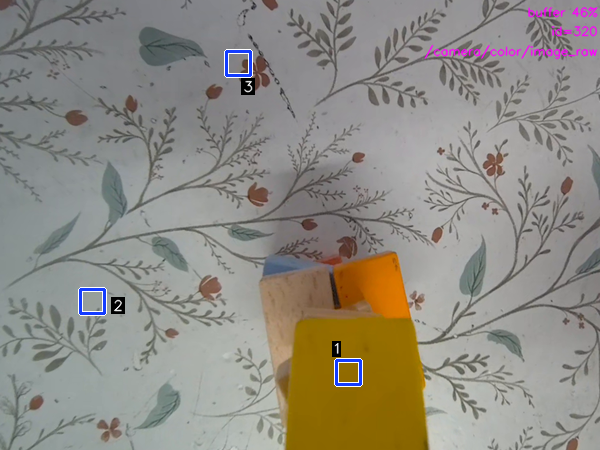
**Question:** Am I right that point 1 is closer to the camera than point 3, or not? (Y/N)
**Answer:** Y.

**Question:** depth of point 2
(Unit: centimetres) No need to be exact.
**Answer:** 23

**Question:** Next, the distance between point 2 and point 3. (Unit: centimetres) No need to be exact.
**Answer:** 14

